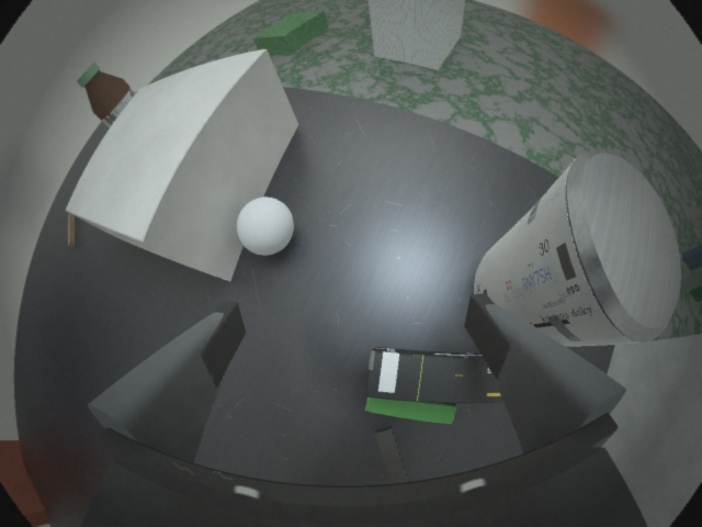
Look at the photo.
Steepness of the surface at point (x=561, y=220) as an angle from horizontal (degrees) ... 90
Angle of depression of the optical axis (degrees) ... 72
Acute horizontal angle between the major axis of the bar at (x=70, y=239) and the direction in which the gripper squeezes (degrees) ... 48
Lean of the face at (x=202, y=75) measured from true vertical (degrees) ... 90
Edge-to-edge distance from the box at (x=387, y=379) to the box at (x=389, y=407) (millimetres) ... 5
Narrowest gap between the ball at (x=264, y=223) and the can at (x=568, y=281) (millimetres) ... 124
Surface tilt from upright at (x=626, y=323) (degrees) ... 45
